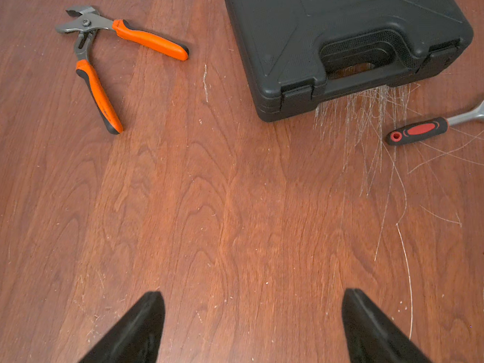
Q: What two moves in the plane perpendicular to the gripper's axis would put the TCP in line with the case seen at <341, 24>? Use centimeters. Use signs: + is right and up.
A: [+8.3, +9.6]
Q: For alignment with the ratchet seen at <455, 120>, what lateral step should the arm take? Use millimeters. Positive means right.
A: +228
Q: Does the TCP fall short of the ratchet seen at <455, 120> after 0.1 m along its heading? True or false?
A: true
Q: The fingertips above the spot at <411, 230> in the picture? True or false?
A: false
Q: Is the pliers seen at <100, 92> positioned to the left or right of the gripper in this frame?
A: left
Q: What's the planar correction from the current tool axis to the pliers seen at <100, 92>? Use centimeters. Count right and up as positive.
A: [-18.8, +3.1]
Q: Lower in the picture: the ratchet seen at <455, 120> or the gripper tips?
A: the gripper tips
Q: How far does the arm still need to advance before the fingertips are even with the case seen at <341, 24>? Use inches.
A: 8.8
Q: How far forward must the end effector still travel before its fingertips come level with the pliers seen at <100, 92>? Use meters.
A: 0.232
